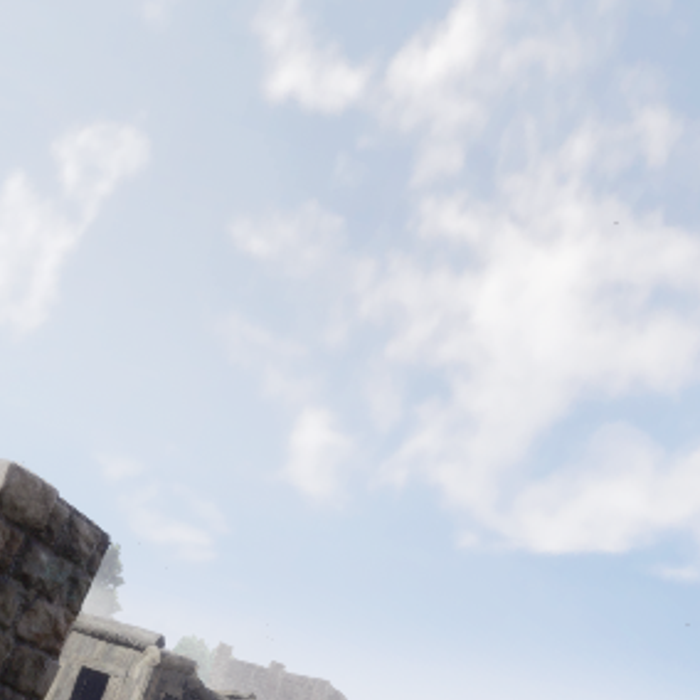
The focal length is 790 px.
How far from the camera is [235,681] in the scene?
65.2 m

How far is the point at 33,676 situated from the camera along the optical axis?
543 cm

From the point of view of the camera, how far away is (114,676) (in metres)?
14.8

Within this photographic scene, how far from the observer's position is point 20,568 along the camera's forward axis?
5.39 m

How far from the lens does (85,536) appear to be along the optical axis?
6046 millimetres

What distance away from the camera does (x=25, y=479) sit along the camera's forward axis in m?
5.47

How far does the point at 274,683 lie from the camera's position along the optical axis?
215 ft
